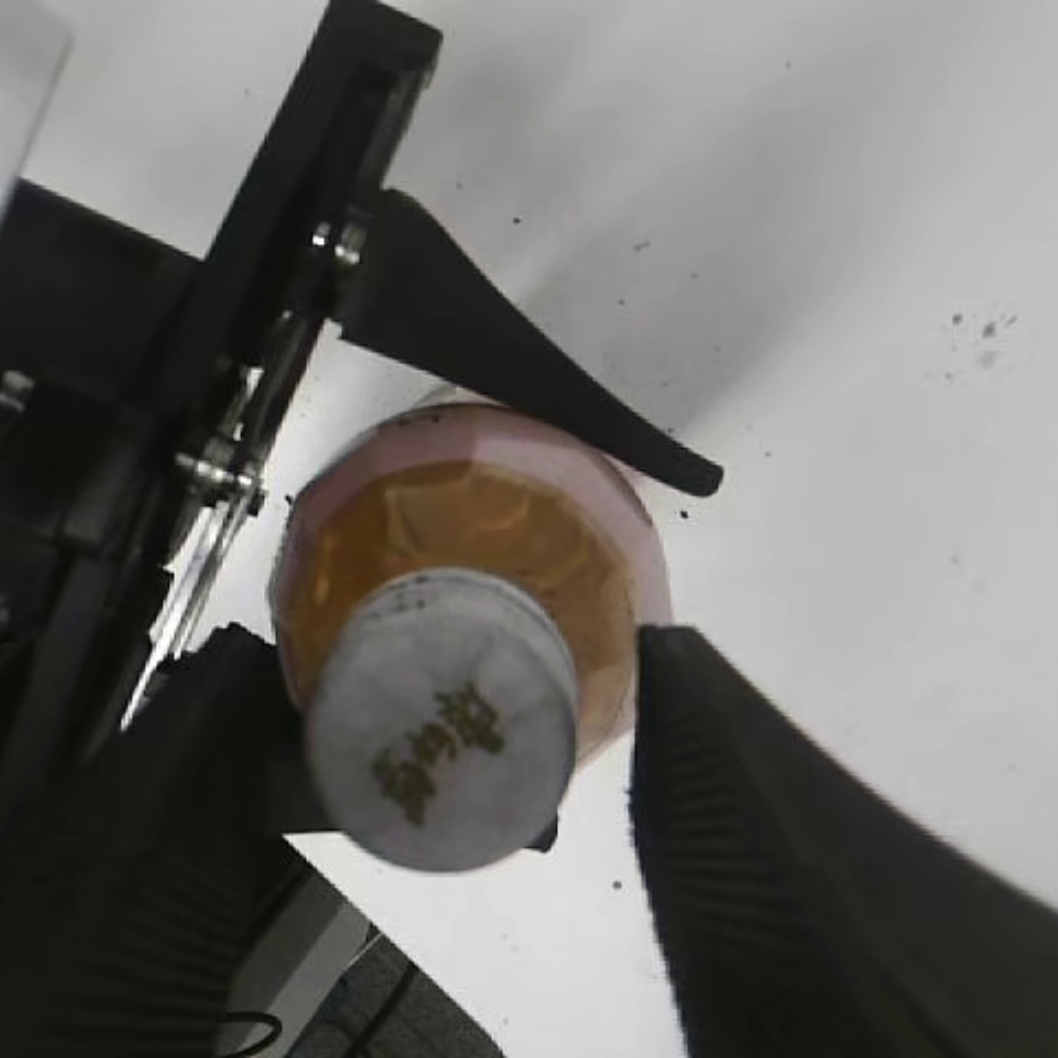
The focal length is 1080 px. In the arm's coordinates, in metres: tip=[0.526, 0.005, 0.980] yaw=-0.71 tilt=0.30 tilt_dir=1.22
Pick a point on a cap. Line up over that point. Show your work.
Cap: pixel (441, 748)
Spot straight below the gripper: (451, 714)
Gap right in the image ~ 0.000 m
Gap up in the image ~ 0.001 m
Image right, in the arm's axes = (cos(yaw), sin(yaw)) = (cos(-0.71), sin(-0.71)) = (0.758, -0.652)
Image up, in the arm's axes = (-sin(yaw), cos(yaw)) = (0.652, 0.758)
Move = gap right * image right + gap up * image up = 0.000 * (0.758, -0.652) + 0.001 * (0.652, 0.758) = (0.001, 0.001) m
Target = tip + move = (0.526, 0.005) + (0.001, 0.001) = (0.527, 0.006) m
Length of the move = sqrt(0.001**2 + 0.001**2) = 0.001 m
Lined up before moving (within 0.02 m)? 0.001 < 0.02, so yes
